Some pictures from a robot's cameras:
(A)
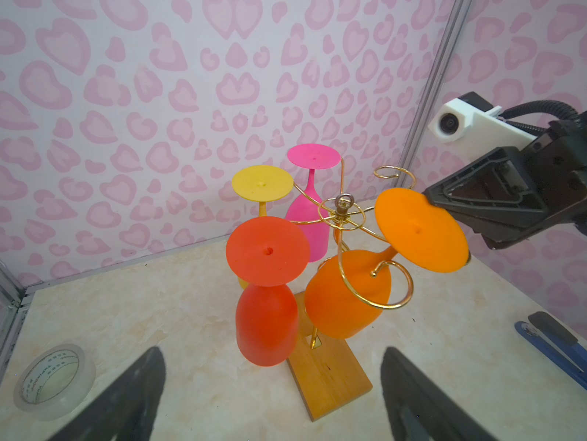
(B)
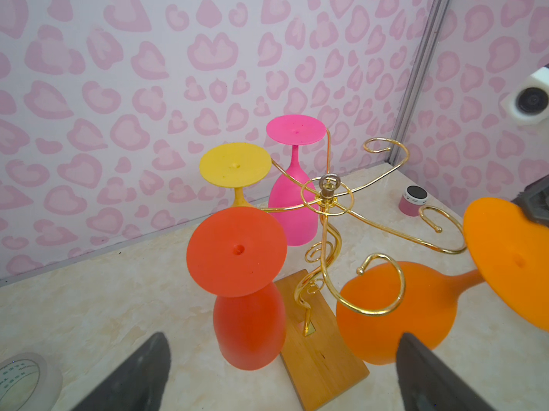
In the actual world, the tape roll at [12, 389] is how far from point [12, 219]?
0.293m
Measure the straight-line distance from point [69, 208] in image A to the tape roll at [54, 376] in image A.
0.320m
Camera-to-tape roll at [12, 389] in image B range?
0.428m
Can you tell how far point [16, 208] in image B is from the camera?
0.526m
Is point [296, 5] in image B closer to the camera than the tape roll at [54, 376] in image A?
no
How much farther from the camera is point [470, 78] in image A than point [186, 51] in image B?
0.224m
